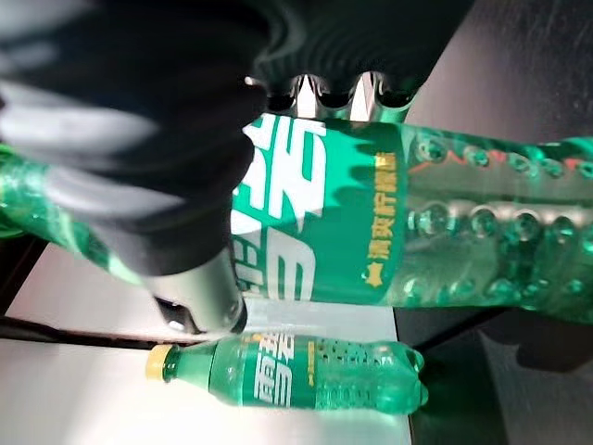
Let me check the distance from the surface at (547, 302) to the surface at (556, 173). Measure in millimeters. Estimated: 45 millimeters.
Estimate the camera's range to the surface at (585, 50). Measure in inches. The camera is 5.2 inches from the surface at (585, 50).
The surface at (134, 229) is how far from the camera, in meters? Its depth is about 0.057 meters.
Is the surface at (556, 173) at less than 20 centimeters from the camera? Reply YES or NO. YES
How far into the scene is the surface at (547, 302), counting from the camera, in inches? Looks like 4.0 inches.
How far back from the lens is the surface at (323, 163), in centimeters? The camera is 9.0 centimeters from the surface at (323, 163).
